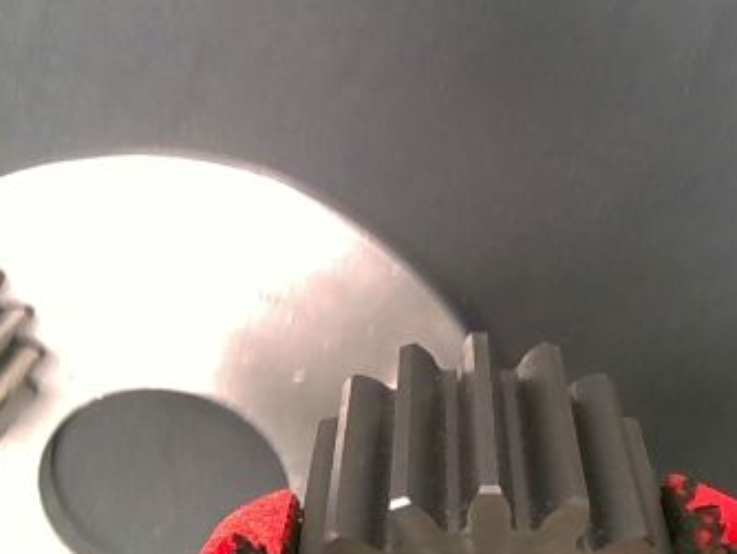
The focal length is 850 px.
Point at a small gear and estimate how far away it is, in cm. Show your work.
Pixel: (486, 541)
Opposite edges: (307, 525), (667, 537)
Size in the image = √((667 − 307)² + (537 − 525)²) = 360 px
Physical size ≈ 3.7 cm
Depth = focal length × physical size / size in the image = 850 × 3.7 / 360 = 8.7 cm
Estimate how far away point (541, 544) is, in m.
0.081
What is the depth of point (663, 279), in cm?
16.5
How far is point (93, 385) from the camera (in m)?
0.161
